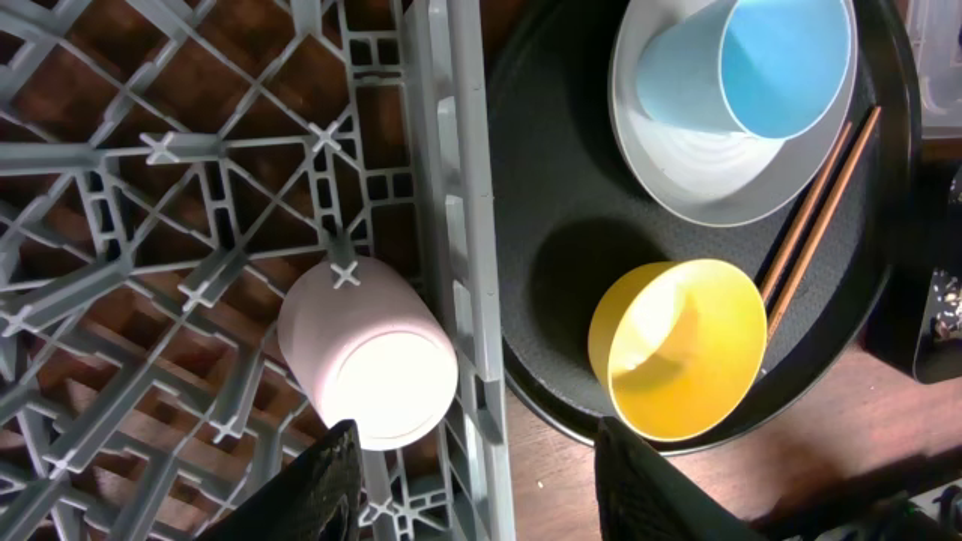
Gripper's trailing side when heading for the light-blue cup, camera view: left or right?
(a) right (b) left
(b)
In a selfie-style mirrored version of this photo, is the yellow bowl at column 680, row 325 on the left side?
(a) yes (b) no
(a)
